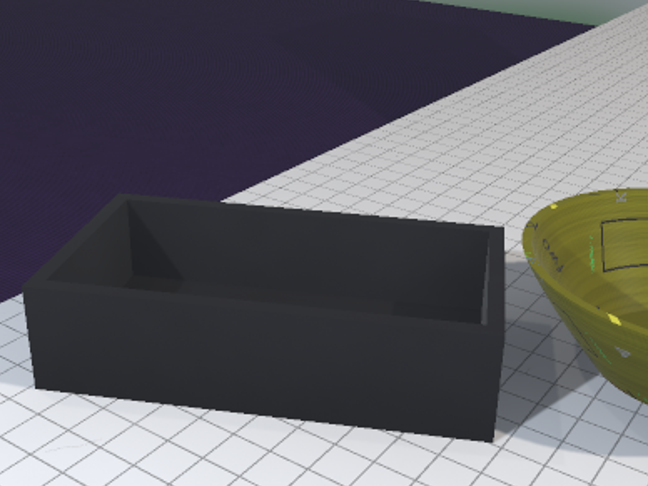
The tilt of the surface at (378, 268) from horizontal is 90°.
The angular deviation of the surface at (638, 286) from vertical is 37°.
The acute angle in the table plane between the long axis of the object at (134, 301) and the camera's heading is 80°.
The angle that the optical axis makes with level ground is 25°.
